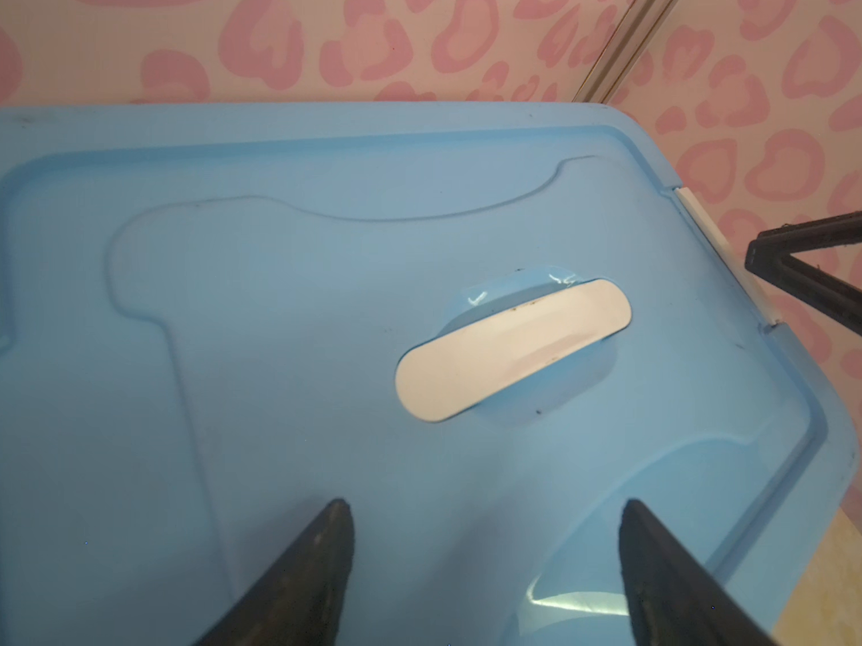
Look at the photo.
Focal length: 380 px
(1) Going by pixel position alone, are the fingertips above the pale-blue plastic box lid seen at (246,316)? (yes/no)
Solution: No.
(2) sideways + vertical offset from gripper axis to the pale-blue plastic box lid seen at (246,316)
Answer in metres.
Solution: Left by 0.069 metres / up by 0.033 metres.
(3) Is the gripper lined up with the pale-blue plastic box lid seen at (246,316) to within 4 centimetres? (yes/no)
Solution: No.
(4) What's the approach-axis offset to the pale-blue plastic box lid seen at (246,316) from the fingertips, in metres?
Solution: 0.040 metres.
